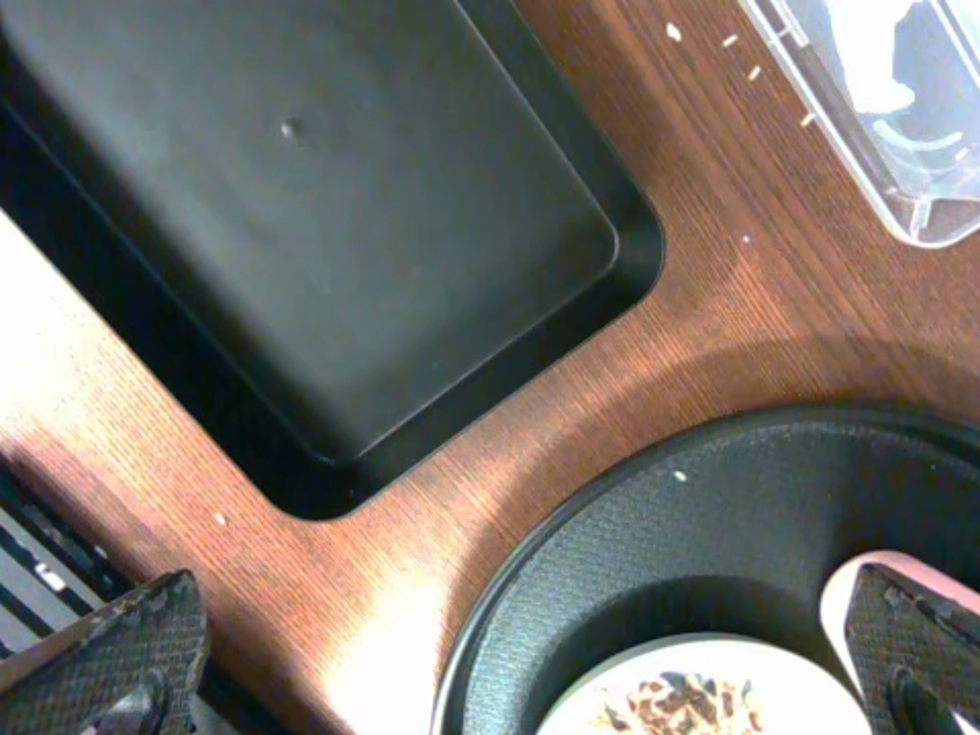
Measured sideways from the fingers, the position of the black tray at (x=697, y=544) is 8.0 cm right.
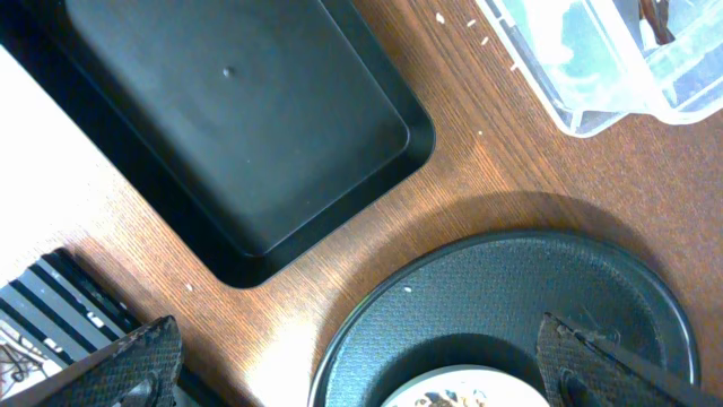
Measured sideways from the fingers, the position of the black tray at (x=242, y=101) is 9.2 cm left.
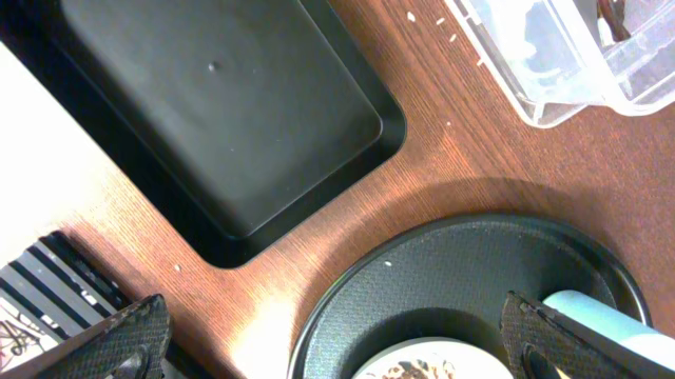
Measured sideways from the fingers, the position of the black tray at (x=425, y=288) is 8.3 cm right.
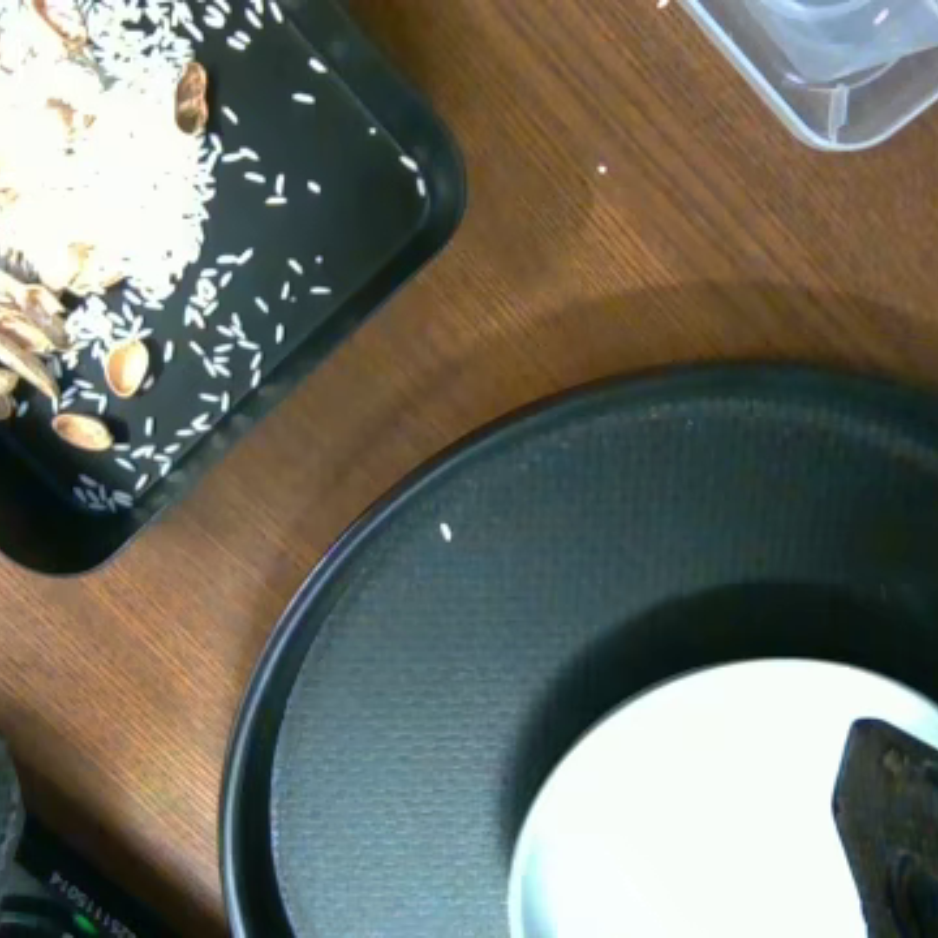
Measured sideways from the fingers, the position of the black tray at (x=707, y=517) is 9.9 cm right.
